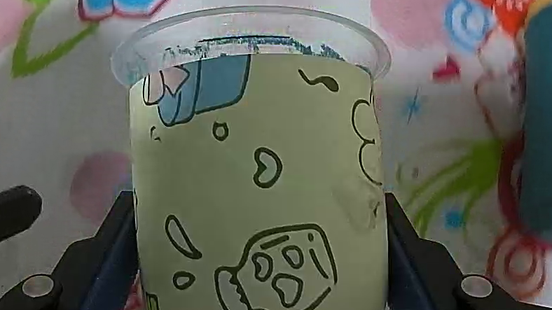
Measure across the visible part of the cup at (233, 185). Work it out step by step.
Real size ≈ 5.4 cm
Edges: (134, 188), (381, 182)
Apparent size = √((381 - 134)² + (188 - 182)²) = 247 px
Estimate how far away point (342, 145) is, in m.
0.086
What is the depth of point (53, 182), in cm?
19.1
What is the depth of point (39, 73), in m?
0.225
